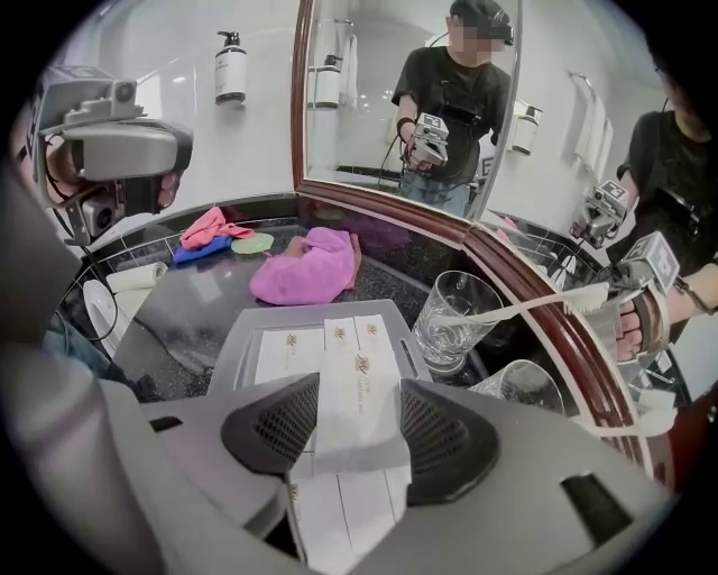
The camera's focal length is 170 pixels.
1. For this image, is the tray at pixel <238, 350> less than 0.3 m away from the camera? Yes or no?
Yes.
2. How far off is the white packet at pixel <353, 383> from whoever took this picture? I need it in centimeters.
It's about 12.4 cm away.
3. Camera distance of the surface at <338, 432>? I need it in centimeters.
The camera is 9.6 cm from the surface at <338, 432>.
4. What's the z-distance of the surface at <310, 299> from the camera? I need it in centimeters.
The camera is 23.4 cm from the surface at <310, 299>.
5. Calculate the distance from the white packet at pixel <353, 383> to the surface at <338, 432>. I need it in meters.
Best guess: 0.039 m.
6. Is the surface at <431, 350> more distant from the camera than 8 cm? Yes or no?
Yes.
